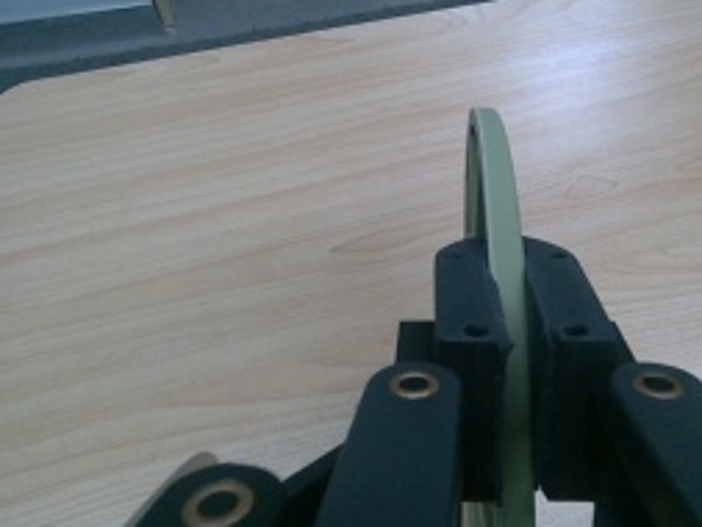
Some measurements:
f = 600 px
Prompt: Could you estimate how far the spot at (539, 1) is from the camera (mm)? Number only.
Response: 417

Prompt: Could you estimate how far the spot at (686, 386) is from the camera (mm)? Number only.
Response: 67

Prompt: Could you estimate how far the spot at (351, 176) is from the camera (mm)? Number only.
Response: 324

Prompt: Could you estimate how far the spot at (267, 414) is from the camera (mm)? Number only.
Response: 249

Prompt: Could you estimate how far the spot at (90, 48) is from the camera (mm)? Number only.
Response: 1425

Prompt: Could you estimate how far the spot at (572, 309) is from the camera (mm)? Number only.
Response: 82

